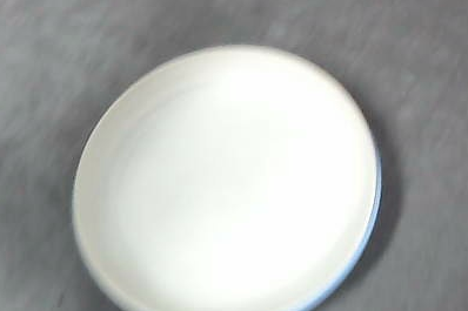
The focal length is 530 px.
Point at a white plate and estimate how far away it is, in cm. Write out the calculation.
Pixel: (227, 184)
Edges: (95, 280), (355, 106)
Size in the image = sqrt((355 - 95)^2 + (280 - 106)^2) = 313 px
True size ≈ 20.3 cm
Distance from the camera = focal length * true size / size in the image = 530 * 20.3 / 313 = 34.4 cm
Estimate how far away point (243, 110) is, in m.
0.39
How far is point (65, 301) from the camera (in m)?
0.39
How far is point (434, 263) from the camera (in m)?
0.32
